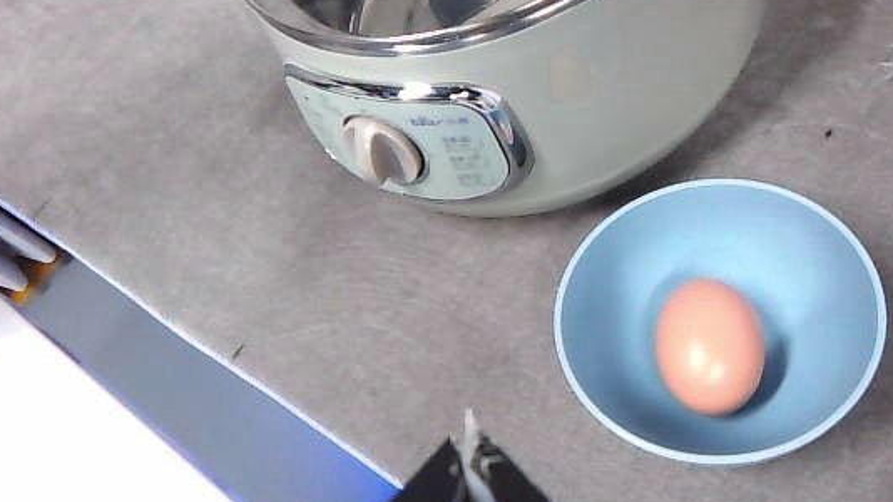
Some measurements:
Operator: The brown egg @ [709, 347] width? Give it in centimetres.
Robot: 4.3 centimetres, roughly.
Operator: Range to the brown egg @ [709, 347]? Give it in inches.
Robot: The depth is 11.9 inches.
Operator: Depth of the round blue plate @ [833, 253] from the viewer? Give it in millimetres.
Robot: Close to 295 millimetres.
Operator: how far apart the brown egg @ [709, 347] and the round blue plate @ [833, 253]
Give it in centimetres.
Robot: About 5.9 centimetres apart.
